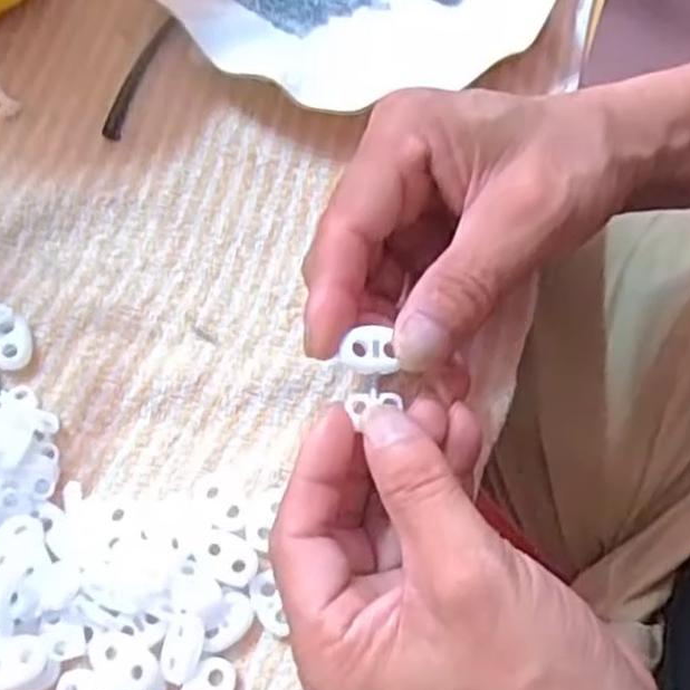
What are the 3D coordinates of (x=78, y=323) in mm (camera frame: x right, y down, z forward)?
(-103, -8, 309)

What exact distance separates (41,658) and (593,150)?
0.778 ft

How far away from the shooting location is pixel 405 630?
8.54 inches

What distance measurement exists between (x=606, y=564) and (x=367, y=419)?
0.218 meters

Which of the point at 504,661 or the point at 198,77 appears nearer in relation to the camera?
the point at 504,661

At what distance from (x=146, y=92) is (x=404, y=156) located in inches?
6.31

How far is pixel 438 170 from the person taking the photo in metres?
0.257

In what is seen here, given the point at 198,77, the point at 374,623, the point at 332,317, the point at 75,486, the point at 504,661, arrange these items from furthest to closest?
1. the point at 198,77
2. the point at 75,486
3. the point at 332,317
4. the point at 374,623
5. the point at 504,661

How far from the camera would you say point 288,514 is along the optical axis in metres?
0.238

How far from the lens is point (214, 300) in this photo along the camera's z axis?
0.320 meters

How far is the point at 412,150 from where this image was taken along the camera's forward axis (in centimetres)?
25.2

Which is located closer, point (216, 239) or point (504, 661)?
point (504, 661)

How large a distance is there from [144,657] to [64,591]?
0.034 metres

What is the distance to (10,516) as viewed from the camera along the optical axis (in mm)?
269

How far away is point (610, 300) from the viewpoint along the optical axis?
0.406 meters

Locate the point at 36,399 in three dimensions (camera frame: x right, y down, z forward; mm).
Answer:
(-115, 20, 295)

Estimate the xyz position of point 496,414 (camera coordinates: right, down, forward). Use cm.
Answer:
(5.7, 2.7, 30.7)

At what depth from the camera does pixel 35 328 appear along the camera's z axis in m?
0.309

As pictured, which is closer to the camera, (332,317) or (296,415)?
(332,317)

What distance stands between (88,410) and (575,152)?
0.190m

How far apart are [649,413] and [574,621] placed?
22.5cm

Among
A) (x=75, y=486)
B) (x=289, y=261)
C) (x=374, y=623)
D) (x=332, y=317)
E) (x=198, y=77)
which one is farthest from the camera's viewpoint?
(x=198, y=77)

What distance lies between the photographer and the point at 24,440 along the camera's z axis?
281 millimetres
